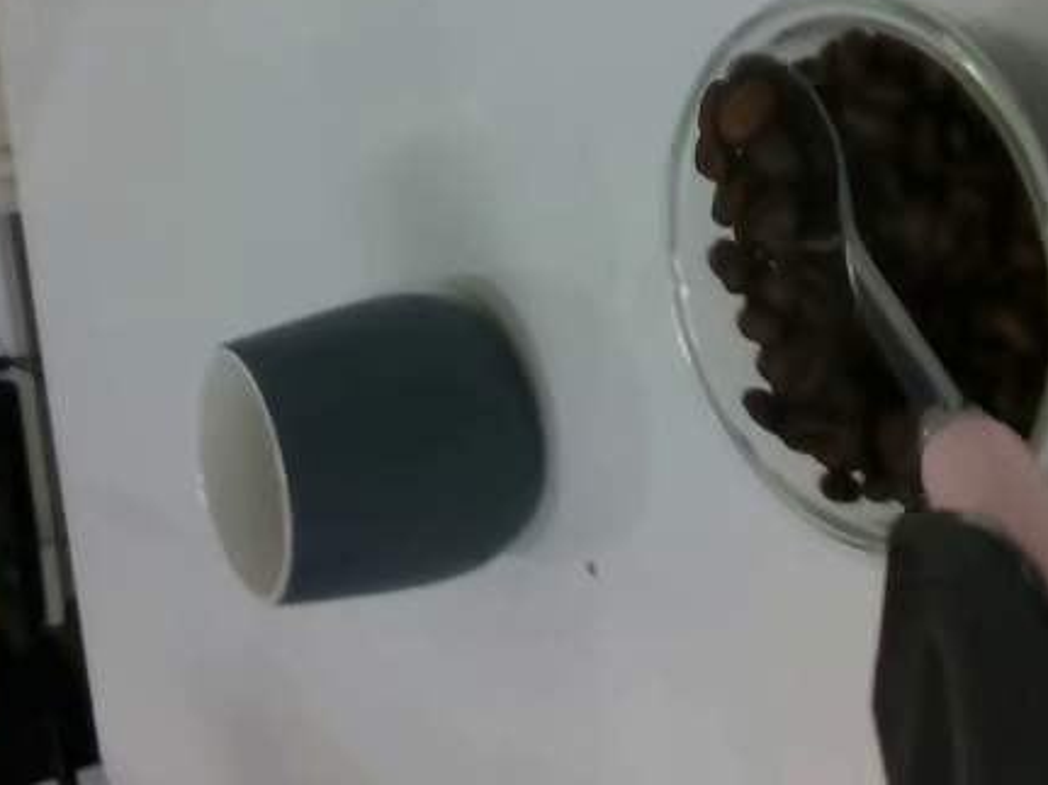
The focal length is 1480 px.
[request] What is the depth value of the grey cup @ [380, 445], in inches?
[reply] Depth: 16.9 inches.
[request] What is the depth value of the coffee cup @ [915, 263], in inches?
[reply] Depth: 9.0 inches.
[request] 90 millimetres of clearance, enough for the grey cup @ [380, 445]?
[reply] no
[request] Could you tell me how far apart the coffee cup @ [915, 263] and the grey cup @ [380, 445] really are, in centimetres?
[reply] Roughly 22.8 centimetres.
